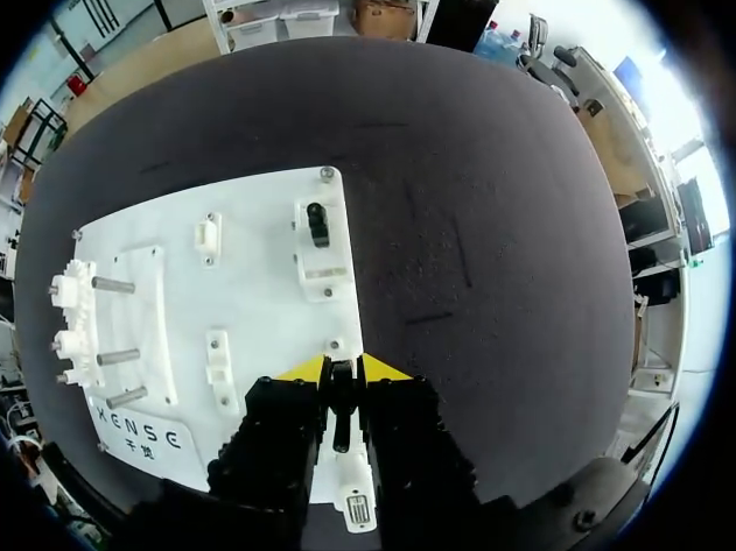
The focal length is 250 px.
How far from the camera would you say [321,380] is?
84 millimetres

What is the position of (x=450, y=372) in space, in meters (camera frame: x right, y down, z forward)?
(0.060, 0.070, 0.162)

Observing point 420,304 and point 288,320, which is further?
point 420,304

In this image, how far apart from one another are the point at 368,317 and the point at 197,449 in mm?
172

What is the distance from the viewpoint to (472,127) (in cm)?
19.8

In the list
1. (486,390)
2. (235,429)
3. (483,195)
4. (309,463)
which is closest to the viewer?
(309,463)

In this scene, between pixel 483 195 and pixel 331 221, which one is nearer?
pixel 331 221

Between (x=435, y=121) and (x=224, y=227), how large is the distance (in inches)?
7.91

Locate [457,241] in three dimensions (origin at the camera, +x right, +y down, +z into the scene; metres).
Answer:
(0.067, -0.025, 0.176)

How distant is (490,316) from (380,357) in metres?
0.09

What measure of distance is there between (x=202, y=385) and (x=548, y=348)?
11.26 inches

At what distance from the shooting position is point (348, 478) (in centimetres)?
13.3

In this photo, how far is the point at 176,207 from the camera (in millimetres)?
142

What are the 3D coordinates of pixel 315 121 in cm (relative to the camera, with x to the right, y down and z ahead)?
(-4.2, -12.9, 17.4)

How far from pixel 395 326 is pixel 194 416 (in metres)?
0.16

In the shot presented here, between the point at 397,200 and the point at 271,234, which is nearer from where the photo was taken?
the point at 271,234

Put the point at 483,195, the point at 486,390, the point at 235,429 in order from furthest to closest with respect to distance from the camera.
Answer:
the point at 483,195, the point at 486,390, the point at 235,429

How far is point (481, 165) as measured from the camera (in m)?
0.19

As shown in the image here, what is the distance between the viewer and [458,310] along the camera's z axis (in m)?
0.17

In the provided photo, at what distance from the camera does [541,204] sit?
19.7 centimetres

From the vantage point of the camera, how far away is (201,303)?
13.7 cm

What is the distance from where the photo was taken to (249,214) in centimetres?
14.9

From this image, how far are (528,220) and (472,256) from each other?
0.08m
